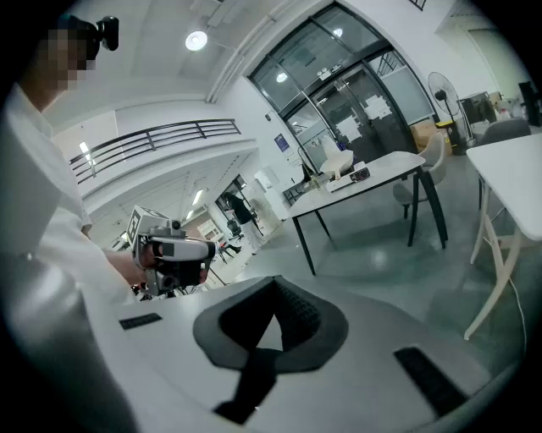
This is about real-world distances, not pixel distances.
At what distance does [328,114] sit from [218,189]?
498.6cm

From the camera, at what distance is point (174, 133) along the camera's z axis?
7.446 feet

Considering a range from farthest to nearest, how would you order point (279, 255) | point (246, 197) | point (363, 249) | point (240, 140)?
point (246, 197)
point (240, 140)
point (279, 255)
point (363, 249)

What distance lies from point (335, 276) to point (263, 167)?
3.793 m

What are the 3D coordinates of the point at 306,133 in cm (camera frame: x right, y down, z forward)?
(89.8, -229.5, 309.3)

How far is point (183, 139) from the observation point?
238.5 centimetres

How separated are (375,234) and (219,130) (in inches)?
170.33

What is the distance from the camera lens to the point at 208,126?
2.948 meters

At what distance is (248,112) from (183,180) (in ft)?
9.234

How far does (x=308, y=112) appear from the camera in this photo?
282.0 centimetres

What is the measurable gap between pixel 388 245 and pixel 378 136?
2.771m

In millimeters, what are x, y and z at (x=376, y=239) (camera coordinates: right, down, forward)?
(1110, 249, 1167)

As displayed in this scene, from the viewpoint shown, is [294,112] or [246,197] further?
[246,197]

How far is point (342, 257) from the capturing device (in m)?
1.302

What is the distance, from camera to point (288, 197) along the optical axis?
3.966m

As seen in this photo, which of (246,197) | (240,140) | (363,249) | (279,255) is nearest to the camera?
(363,249)

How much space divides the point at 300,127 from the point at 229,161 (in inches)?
103.22

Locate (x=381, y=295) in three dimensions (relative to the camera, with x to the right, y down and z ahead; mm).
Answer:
(779, 573, 679)

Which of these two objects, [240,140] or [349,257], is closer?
[349,257]

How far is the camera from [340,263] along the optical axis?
1.251m

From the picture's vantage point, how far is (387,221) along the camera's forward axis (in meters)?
1.252

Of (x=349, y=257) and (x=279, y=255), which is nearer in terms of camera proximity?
(x=349, y=257)

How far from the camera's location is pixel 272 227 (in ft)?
15.050
